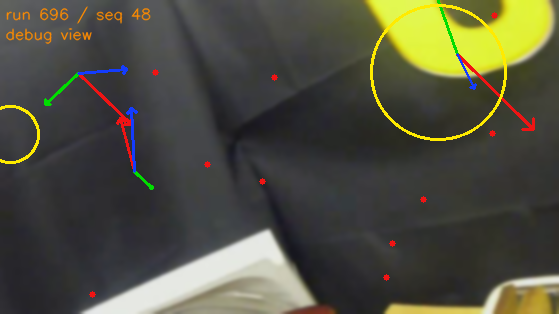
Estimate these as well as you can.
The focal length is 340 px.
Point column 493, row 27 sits 0.386m from the camera.
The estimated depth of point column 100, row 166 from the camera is 0.780m.
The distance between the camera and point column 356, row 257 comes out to 0.674m.
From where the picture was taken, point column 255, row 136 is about 0.758m away.
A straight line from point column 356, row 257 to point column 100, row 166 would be 0.693m long.
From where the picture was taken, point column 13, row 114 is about 0.658m away.
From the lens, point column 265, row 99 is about 0.702m away.
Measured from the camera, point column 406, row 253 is 0.628m away.
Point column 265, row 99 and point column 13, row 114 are 0.677m apart.
